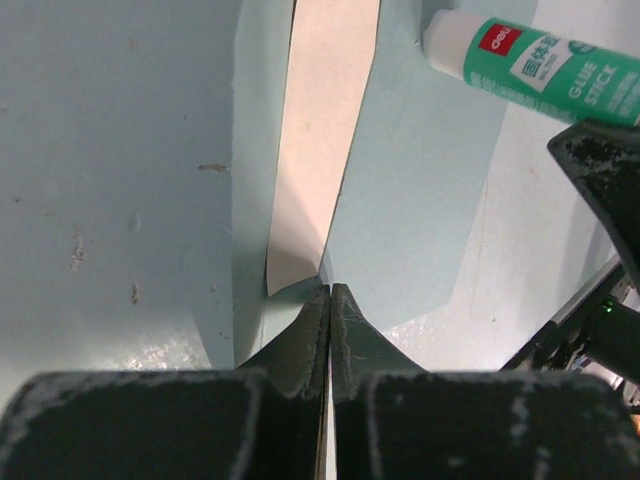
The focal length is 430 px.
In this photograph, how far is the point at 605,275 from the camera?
406 millimetres

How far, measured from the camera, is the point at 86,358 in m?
0.109

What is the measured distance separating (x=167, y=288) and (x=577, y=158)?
0.374ft

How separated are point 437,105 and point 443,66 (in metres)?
0.018

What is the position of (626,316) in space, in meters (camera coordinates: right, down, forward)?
(0.283, 0.071, 0.384)

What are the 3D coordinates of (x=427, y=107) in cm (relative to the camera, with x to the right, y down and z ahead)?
(3.8, -4.7, 15.1)

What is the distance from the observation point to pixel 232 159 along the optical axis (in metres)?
0.112

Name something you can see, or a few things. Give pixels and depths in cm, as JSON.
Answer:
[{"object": "green printed label", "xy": [558, 73], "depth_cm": 11.0}]

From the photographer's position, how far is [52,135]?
0.086 m

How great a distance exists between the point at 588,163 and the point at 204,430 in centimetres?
11.5

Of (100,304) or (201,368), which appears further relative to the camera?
(201,368)

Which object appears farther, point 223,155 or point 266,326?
point 266,326

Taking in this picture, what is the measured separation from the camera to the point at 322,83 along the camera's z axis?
120 millimetres

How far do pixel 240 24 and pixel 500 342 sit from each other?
0.903 feet

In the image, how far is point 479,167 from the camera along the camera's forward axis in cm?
18.9

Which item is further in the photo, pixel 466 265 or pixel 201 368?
pixel 466 265

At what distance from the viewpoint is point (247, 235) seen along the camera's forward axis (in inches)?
4.92

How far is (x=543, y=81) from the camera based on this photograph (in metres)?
0.113
